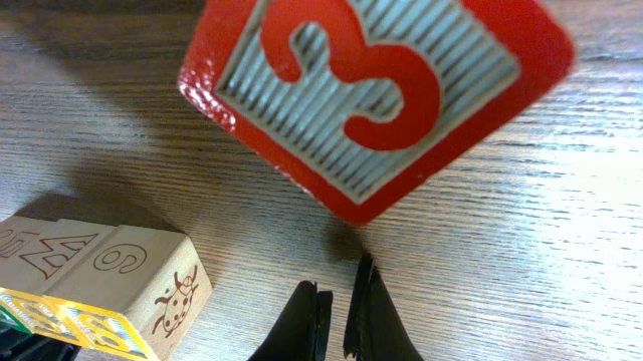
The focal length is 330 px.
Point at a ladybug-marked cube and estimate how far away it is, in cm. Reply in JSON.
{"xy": [133, 294], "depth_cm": 9.1}
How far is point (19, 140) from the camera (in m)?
0.105
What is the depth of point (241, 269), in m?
0.112
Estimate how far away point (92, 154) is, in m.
0.099
